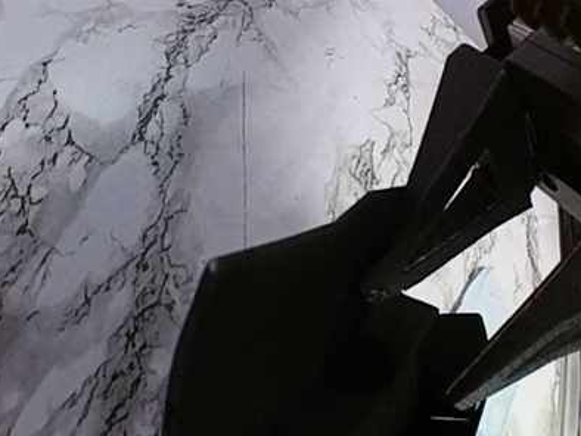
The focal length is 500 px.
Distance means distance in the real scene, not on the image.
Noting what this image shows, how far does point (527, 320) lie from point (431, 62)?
340 mm

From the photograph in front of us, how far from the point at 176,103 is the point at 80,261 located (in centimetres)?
8.8

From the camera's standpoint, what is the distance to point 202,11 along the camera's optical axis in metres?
0.26

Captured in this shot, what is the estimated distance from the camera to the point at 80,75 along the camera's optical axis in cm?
18.9

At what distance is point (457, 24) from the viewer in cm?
50.9

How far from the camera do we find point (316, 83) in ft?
0.93

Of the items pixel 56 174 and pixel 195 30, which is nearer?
pixel 56 174

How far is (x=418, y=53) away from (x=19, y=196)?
336 mm

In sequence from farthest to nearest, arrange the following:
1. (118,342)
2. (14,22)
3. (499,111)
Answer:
1. (14,22)
2. (118,342)
3. (499,111)

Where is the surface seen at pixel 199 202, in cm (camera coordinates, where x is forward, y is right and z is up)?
(19.7, -3.6, 0.6)

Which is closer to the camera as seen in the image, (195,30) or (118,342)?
(118,342)

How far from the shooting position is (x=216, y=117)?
0.22m

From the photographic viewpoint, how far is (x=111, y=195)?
0.17 metres

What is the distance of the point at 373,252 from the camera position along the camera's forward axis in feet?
0.43

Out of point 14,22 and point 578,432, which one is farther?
point 578,432

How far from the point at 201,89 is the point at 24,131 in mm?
88

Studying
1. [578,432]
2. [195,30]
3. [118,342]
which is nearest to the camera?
[118,342]

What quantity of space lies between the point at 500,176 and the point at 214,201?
0.11 m

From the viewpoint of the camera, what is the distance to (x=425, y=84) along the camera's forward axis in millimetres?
371

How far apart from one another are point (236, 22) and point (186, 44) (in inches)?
1.78

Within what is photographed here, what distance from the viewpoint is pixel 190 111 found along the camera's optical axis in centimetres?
21.6

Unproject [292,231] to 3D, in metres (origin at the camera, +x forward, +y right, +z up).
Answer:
(0.219, 0.001, -0.006)

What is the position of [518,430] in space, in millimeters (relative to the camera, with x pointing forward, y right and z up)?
(257, 137, -124)
